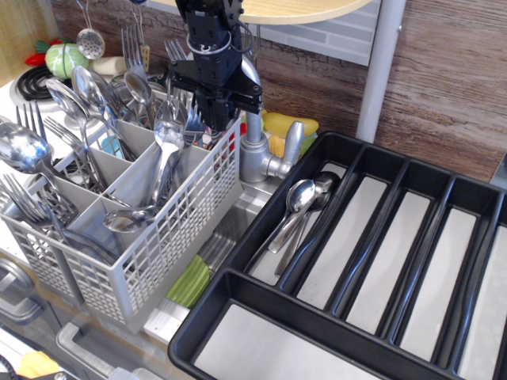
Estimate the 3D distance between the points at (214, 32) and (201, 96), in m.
0.081
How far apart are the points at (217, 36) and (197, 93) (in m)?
0.079
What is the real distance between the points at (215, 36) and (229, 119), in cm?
12.0
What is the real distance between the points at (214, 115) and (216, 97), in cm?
4.5
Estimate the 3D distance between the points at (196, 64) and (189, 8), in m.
0.059
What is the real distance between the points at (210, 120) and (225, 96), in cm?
5.0
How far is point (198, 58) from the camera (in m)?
0.445
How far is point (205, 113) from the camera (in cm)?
50.1
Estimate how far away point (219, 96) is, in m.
0.476
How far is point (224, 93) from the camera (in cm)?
47.5
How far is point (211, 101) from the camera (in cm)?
50.6
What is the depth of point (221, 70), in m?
0.449
